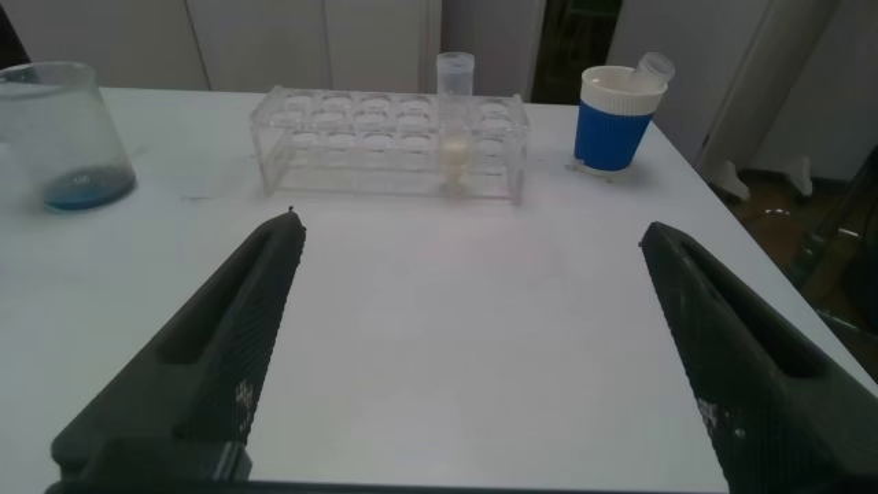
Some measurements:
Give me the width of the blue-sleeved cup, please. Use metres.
Around 0.063 m.

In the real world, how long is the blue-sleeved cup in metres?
Around 0.103 m.

